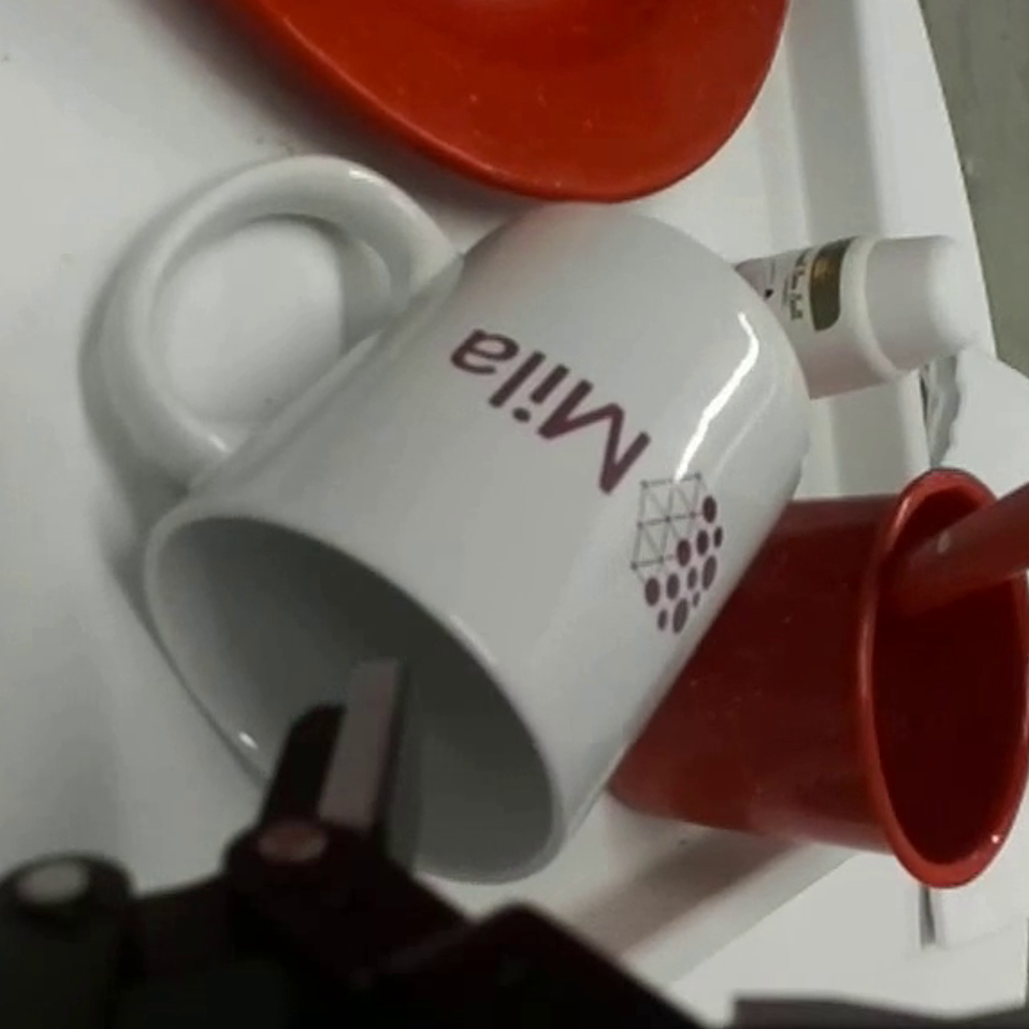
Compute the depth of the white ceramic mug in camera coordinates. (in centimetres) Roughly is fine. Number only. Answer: 18
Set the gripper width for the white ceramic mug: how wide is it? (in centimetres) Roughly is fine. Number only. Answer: 12
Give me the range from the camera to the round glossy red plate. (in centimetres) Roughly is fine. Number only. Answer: 31
